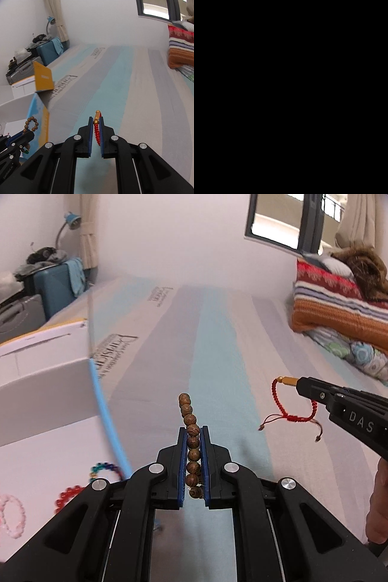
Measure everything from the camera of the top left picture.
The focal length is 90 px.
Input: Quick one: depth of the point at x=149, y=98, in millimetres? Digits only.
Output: 363
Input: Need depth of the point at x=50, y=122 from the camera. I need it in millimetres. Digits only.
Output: 322
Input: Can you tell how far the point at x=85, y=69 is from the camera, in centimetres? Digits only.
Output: 64.1
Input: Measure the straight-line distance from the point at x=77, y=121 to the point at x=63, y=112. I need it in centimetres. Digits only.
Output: 8.2
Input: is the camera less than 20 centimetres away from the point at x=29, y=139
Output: Yes
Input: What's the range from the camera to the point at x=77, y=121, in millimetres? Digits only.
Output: 314
